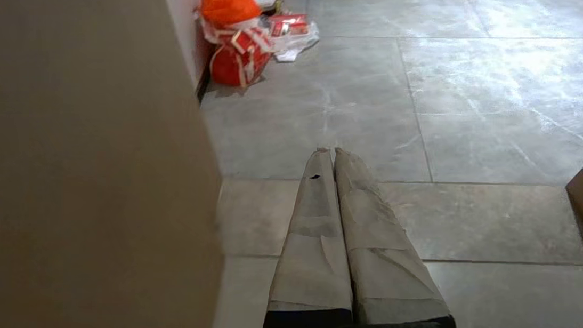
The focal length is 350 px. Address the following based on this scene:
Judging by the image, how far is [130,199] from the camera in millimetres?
436

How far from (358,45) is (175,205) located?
117.7 centimetres

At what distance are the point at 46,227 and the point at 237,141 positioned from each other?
835 millimetres

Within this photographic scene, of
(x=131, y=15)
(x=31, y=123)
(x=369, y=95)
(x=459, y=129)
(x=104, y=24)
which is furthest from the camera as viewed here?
(x=369, y=95)

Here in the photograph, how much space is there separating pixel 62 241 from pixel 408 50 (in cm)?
142.1

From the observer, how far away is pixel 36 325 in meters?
0.28

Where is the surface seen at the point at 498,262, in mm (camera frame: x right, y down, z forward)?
(496, 235, 809)

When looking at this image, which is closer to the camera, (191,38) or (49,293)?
(49,293)

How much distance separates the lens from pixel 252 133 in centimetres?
114.5

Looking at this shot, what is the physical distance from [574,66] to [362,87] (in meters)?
0.84

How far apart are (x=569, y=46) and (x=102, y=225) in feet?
5.92

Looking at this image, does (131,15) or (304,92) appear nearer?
(131,15)

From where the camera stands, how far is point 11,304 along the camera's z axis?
0.26 m

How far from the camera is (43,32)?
0.997ft

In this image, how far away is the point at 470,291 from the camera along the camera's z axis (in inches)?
30.10

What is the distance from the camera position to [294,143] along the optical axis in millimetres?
1106

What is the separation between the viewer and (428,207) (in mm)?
923

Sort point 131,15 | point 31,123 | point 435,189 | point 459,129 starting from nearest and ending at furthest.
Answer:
point 31,123 → point 131,15 → point 435,189 → point 459,129

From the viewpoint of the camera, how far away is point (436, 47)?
1.46 metres

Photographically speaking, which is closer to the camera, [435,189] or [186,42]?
[435,189]

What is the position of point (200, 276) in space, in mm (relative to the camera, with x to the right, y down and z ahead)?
(-177, 220, 675)

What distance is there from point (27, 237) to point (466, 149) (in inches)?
42.66

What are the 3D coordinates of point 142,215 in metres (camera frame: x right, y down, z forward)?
(-0.197, 0.068, 0.462)
